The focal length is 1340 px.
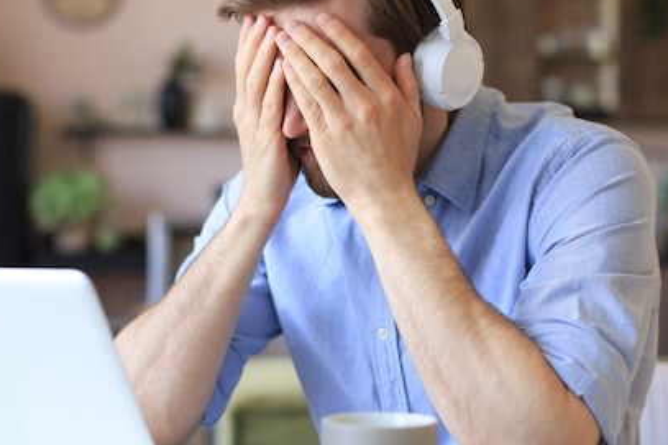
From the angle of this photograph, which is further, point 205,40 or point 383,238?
point 205,40

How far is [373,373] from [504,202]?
0.25 metres

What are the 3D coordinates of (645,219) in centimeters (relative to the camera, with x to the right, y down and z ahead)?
(33, 0, 142)

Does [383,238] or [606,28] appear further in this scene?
[606,28]

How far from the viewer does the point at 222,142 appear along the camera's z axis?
275 inches

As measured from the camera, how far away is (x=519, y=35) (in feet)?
22.9

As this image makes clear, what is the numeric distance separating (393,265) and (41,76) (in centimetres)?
575

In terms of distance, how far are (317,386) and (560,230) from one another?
1.27 ft

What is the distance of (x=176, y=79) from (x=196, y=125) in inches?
10.1

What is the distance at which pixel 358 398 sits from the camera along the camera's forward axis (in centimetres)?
159

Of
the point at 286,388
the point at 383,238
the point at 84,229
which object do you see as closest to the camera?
the point at 383,238

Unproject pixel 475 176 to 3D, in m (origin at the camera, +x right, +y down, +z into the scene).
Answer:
(0.16, -0.05, 1.55)

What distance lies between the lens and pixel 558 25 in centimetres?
719

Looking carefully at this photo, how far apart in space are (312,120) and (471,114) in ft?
0.81

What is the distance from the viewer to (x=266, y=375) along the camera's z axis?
307 cm

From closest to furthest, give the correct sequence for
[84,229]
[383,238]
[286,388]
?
[383,238], [286,388], [84,229]

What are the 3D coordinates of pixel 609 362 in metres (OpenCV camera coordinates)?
(0.26, 0.13, 1.26)

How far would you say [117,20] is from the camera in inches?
270

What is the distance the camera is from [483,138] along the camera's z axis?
156 centimetres

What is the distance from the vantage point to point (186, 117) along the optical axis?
6.89 metres

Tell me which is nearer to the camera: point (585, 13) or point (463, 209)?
point (463, 209)

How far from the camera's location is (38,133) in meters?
6.82

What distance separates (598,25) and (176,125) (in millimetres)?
2320
